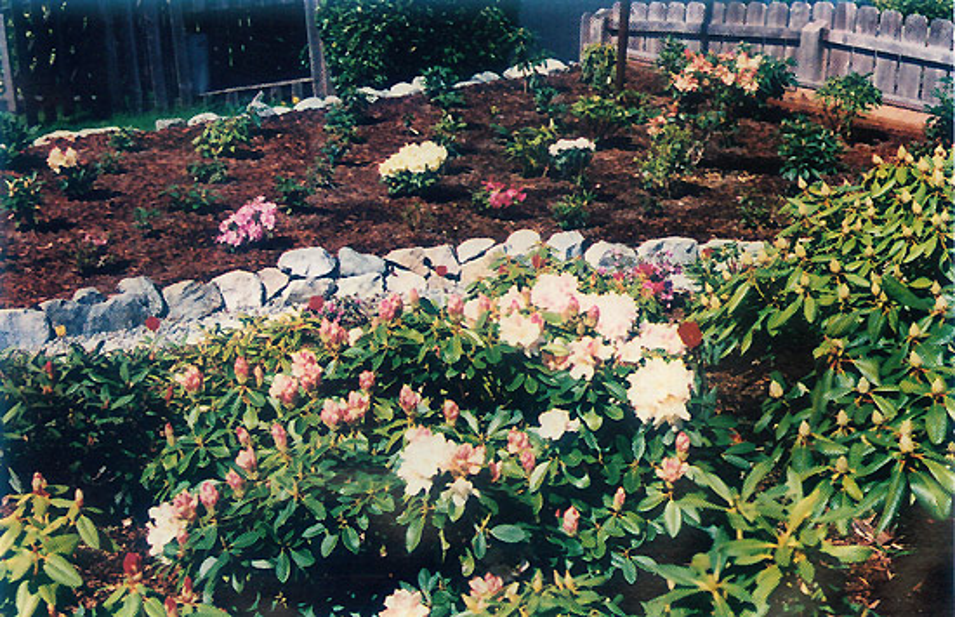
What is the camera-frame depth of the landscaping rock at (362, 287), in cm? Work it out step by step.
Edges: (334, 292), (384, 286)
Real size parallel to the image plane ~ 37.8 cm
Apparent size = sqrt((384 - 334)**2 + (292 - 286)**2) = 50 px
Focal length ~ 920 px
Distance = focal length * real size / apparent size = 920 * 37.8 / 50 = 695.5 cm
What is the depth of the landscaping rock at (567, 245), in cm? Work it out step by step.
Edges: (545, 244), (582, 244)
Real size parallel to the image plane ~ 28.8 cm
Apparent size = 582 - 545 = 37 px
Distance = focal length * real size / apparent size = 920 * 28.8 / 37 = 716.1 cm
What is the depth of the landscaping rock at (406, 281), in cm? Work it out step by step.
Edges: (385, 279), (427, 287)
Real size parallel to the image plane ~ 32.9 cm
Apparent size = sqrt((427 - 385)**2 + (287 - 279)**2) = 43 px
Distance = focal length * real size / apparent size = 920 * 32.9 / 43 = 703.9 cm
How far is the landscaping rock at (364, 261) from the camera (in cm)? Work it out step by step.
Edges: (337, 265), (385, 261)
Real size parallel to the image plane ~ 36.7 cm
Apparent size = sqrt((385 - 337)**2 + (265 - 261)**2) = 48 px
Distance = focal length * real size / apparent size = 920 * 36.7 / 48 = 703.4 cm
